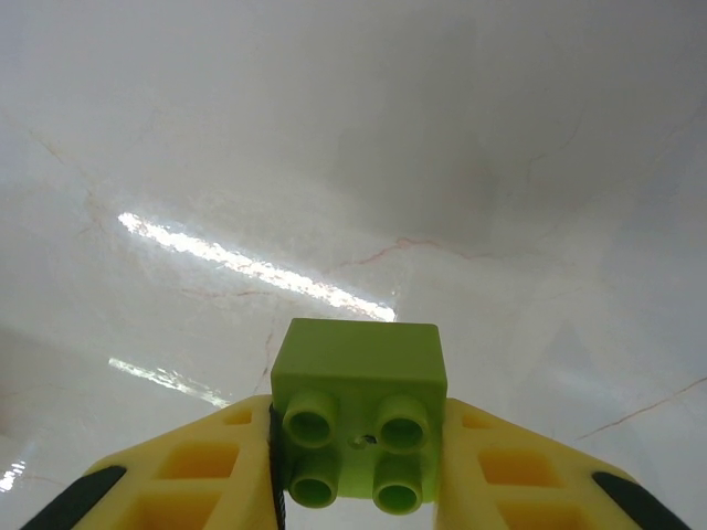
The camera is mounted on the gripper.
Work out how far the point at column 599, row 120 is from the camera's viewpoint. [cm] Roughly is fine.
12 cm

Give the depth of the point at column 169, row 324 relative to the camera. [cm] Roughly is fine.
17 cm

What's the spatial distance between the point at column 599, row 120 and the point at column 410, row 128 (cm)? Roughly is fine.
5 cm

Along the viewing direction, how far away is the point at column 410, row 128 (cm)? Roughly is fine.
12 cm

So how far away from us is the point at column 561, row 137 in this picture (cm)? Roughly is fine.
12 cm

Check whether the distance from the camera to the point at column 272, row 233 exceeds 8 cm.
Yes

